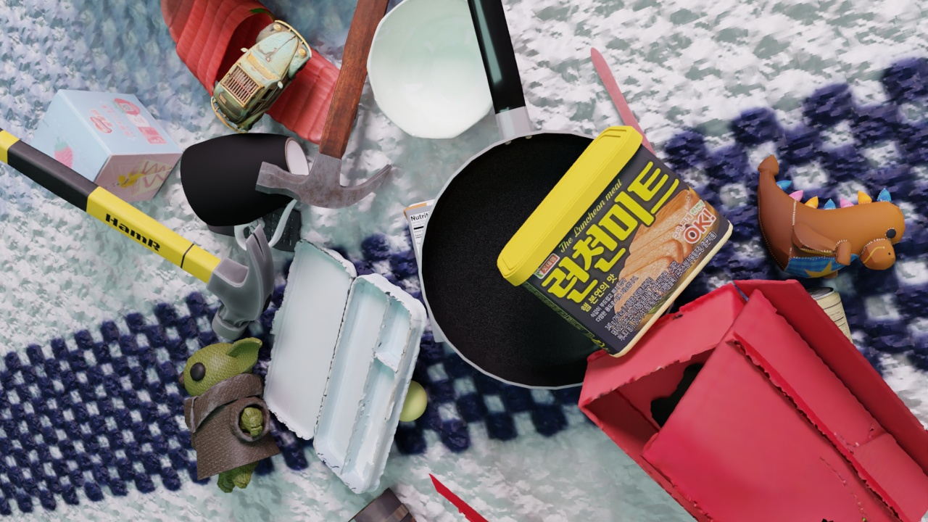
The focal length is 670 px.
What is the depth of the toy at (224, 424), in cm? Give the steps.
Edge pixels: (218, 342), (241, 488)
Actual size parallel to the image plane ≈ 15.6 cm
Apparent size = √((241 - 218)² + (488 - 342)²) = 148 px
Depth = focal length · actual size / apparent size = 670 · 15.6 / 148 = 70.6 cm
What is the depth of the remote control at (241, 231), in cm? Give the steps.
Edge pixels: (208, 228), (296, 204)
Actual size parallel to the image plane ≈ 9.6 cm
Apparent size = √((296 - 208)² + (228 - 204)²) = 91 px
Depth = focal length · actual size / apparent size = 670 · 9.6 / 91 = 70.7 cm
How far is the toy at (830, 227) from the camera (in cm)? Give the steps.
Edge pixels: (758, 216), (904, 217)
Actual size parallel to the image plane ≈ 10.6 cm
Apparent size = √((904 - 758)² + (217 - 216)²) = 146 px
Depth = focal length · actual size / apparent size = 670 · 10.6 / 146 = 48.6 cm
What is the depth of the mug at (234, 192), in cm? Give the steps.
Edge pixels: (179, 170), (309, 170)
Actual size parallel to the image plane ≈ 12.7 cm
Apparent size = 309 - 179 = 130 px
Depth = focal length · actual size / apparent size = 670 · 12.7 / 130 = 65.5 cm
